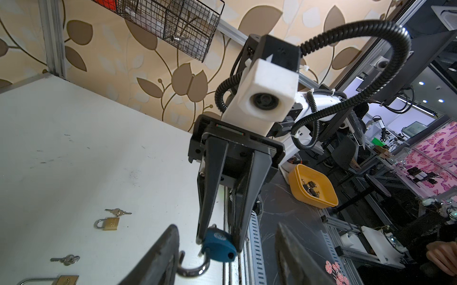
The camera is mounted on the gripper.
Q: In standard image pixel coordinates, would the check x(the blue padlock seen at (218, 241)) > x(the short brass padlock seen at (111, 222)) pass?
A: Yes
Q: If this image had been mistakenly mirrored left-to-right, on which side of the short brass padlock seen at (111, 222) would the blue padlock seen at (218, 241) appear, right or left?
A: Left
